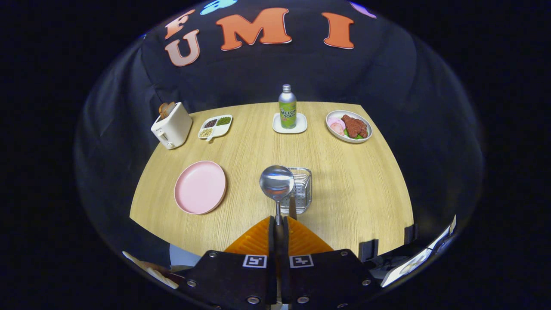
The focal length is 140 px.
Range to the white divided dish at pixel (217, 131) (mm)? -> Maybe 564 millimetres.
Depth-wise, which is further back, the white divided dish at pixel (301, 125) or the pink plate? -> It would be the white divided dish.
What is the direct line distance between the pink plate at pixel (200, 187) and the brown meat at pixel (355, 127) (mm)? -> It's about 615 millimetres.
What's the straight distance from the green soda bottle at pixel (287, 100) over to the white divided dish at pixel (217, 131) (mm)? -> Around 335 millimetres, point to point.
